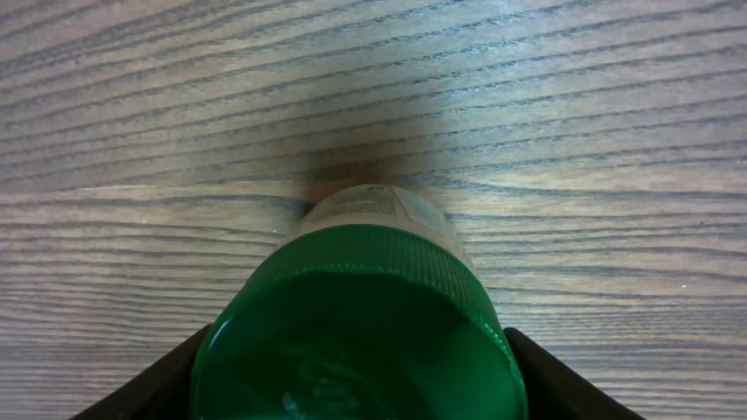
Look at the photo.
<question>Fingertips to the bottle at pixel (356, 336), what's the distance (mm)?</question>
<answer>26 mm</answer>
